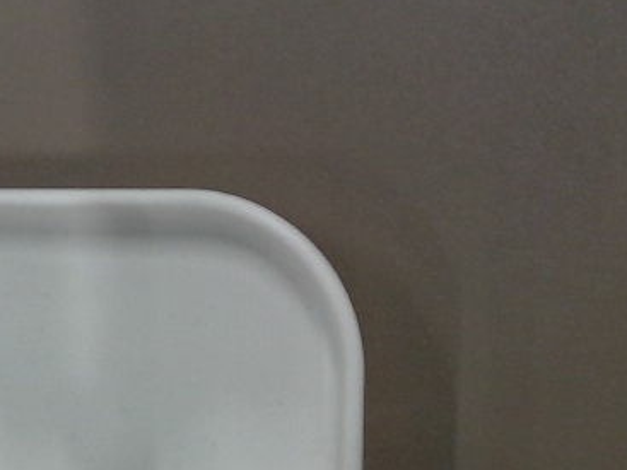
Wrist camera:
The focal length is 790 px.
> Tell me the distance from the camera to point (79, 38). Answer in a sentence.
The distance between the lens and point (79, 38) is 0.174 m.
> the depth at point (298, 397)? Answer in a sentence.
The camera depth at point (298, 397) is 0.162 m.
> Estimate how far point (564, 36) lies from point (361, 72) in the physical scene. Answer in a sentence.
From point (361, 72) to point (564, 36) it is 0.038 m.
